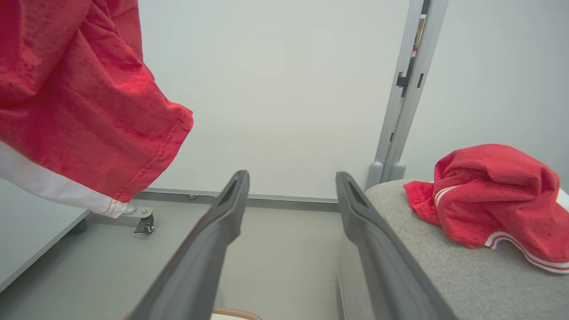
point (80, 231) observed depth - 76.4 cm.
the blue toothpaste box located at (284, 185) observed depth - Not found.
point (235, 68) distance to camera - 59.0 cm.
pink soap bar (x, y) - Not found.
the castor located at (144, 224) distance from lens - 75.1 cm.
